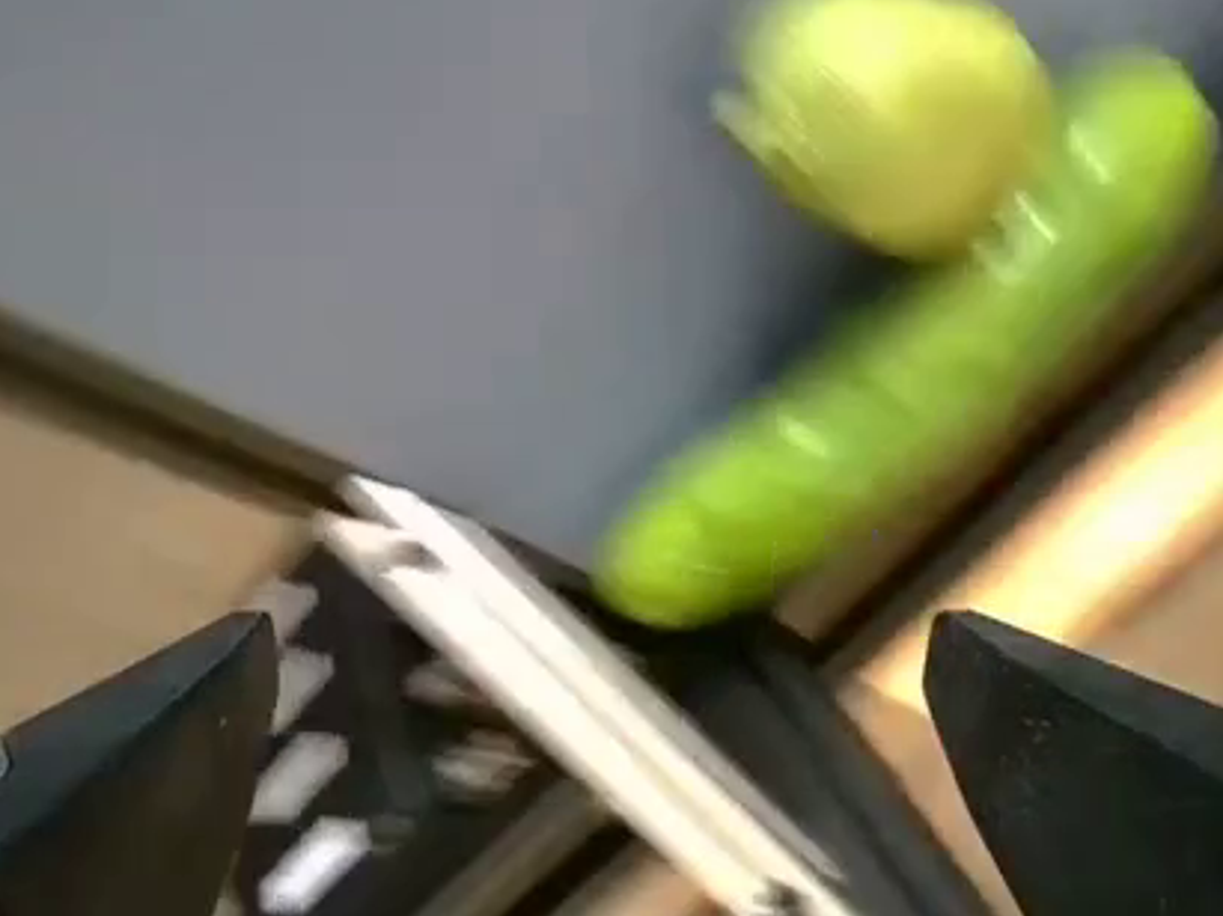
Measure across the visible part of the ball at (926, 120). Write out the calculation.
Physical size ≈ 6.5 cm
Opposite edges: (746, 21), (1028, 176)
Size in pixels = √((1028 − 746)² + (176 − 21)²) = 322 px
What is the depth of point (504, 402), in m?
0.235
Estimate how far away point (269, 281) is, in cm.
19.7
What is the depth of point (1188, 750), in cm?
7.1
